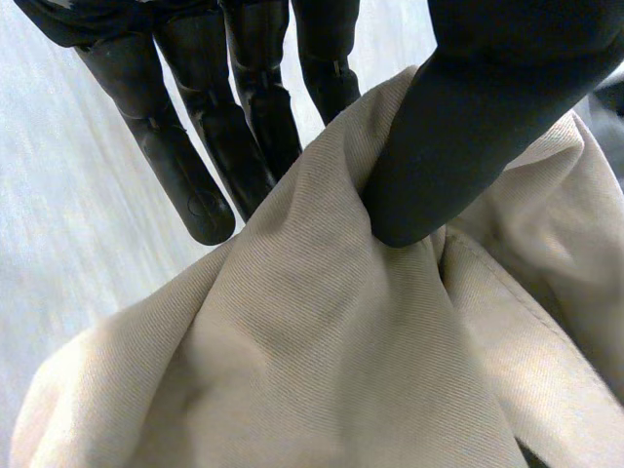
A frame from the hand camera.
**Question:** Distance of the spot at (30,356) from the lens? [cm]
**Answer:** 49.3 centimeters

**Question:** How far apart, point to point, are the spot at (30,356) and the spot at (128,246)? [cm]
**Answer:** 18.4 centimeters

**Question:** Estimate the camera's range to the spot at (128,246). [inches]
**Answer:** 22.2 inches

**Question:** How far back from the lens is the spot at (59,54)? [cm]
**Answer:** 53.6 centimeters

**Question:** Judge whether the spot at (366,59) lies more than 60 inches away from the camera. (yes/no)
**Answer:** no

